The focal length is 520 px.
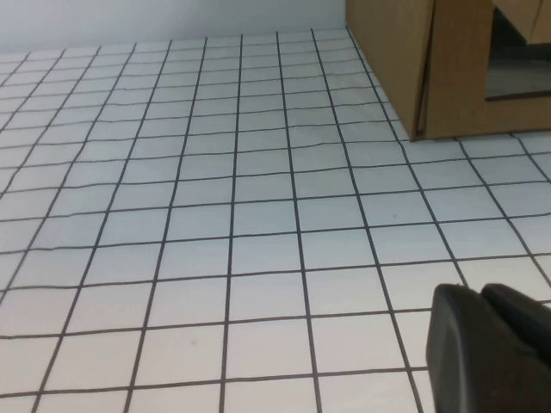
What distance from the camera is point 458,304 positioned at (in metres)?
0.104

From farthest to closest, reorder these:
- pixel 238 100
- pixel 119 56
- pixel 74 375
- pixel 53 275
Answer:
pixel 119 56 → pixel 238 100 → pixel 53 275 → pixel 74 375

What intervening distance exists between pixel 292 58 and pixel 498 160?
294 millimetres

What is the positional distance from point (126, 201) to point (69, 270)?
0.253 feet

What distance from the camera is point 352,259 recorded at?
13.05 inches

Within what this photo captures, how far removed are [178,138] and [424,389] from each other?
314mm

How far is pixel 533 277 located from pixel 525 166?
0.124m

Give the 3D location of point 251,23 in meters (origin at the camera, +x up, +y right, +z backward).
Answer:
(0.248, -0.033, -0.692)

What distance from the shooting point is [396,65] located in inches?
18.53

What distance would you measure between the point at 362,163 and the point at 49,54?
475mm

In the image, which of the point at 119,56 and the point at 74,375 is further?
the point at 119,56

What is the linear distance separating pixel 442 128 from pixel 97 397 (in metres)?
0.321

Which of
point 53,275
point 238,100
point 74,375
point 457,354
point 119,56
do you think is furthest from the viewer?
point 119,56

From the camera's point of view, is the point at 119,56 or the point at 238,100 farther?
the point at 119,56

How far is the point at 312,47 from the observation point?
0.638m

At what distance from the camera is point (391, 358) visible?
270 mm

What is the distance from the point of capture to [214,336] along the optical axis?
0.289 metres

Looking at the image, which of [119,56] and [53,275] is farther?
[119,56]

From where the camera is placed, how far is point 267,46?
65.5 centimetres

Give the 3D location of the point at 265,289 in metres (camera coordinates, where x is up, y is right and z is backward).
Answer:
(-0.047, -0.007, -0.315)

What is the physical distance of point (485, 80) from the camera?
40.8 cm

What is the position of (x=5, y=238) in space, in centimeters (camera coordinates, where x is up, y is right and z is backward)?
(-1.9, -19.1, -37.3)

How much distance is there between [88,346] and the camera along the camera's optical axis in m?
0.290
